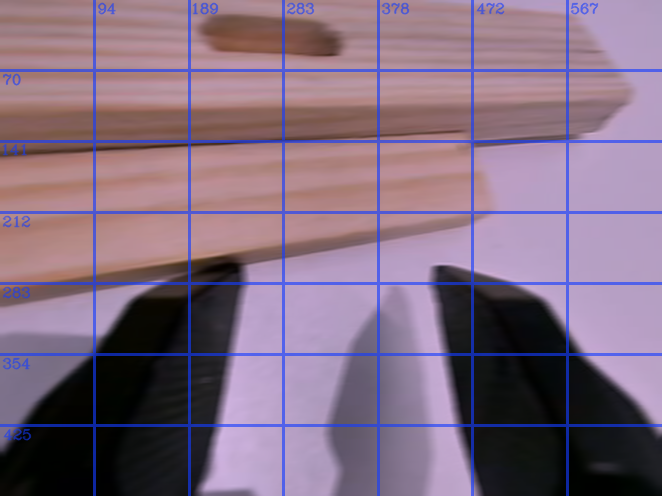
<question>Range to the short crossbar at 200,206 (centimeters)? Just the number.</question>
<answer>9.7</answer>
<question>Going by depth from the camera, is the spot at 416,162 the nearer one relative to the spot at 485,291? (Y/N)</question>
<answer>N</answer>
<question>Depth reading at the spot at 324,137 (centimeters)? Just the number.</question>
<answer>11.5</answer>
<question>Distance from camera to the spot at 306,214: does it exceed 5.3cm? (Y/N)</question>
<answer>Y</answer>
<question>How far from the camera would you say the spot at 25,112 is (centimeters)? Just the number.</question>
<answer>8.2</answer>
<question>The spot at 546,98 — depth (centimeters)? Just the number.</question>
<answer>13.5</answer>
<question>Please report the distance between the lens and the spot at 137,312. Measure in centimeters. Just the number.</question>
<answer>7.0</answer>
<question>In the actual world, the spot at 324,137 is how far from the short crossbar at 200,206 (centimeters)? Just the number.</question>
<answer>3.9</answer>
